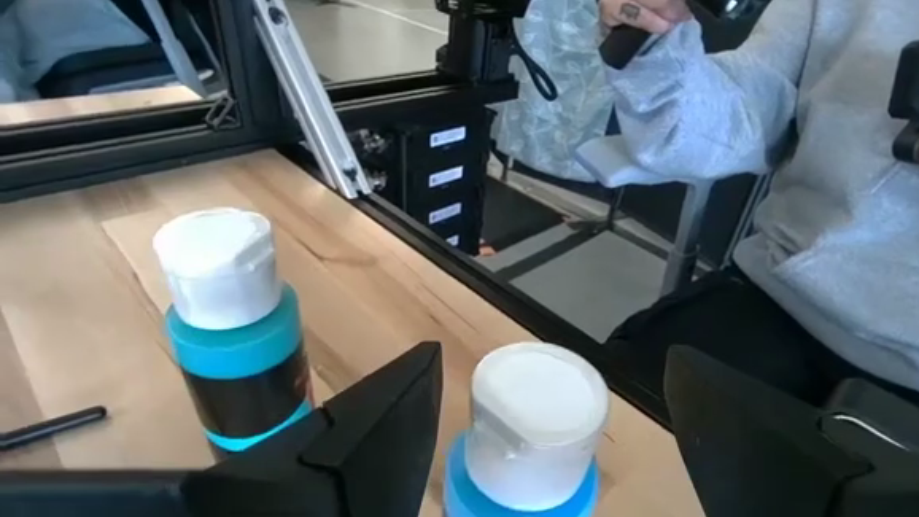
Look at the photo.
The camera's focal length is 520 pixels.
Question: To get the tool pointing straight at the white-capped blue bottle at (522, 450), which way do I go and by how much?
Answer: 8 mm to the left and 4 mm down.

